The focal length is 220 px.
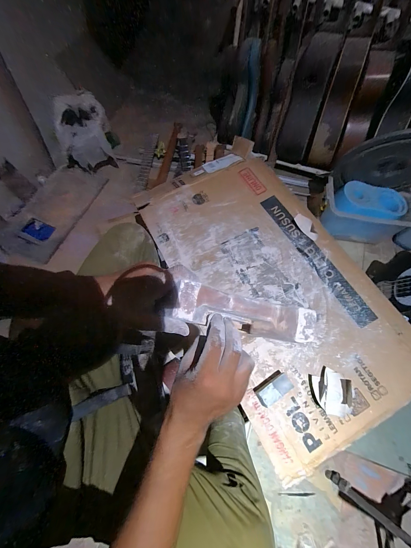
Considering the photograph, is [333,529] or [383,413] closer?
[383,413]

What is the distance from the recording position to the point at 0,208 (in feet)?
3.67

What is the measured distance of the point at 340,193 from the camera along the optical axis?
3.652ft

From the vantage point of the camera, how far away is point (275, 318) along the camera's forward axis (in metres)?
0.29

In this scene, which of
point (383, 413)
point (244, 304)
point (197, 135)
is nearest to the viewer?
point (244, 304)

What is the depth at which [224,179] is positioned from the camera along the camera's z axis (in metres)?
0.86

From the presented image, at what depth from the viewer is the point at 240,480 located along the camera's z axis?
0.46 m

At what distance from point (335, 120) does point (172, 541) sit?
1.54 meters

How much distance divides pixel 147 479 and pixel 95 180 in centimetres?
145.7

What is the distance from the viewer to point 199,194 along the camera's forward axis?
2.740 ft

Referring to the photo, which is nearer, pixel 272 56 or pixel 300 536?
pixel 300 536

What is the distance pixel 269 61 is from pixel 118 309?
4.618 feet

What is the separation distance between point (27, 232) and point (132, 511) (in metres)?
1.33

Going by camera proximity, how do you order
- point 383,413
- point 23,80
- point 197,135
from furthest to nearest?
point 197,135
point 23,80
point 383,413

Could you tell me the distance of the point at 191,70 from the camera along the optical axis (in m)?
1.20

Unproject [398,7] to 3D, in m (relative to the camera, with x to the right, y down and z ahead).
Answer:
(0.741, -1.026, 0.857)

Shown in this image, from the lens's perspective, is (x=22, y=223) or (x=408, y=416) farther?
(x=22, y=223)

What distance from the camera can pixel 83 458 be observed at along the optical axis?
38.4 cm

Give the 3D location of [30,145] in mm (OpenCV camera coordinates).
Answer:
(-947, -695, 1206)

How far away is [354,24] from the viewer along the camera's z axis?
0.90 metres

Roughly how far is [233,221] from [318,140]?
0.84 m

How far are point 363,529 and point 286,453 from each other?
26.76 inches

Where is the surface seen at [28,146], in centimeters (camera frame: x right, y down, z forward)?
(-96.2, -69.2, 120.8)
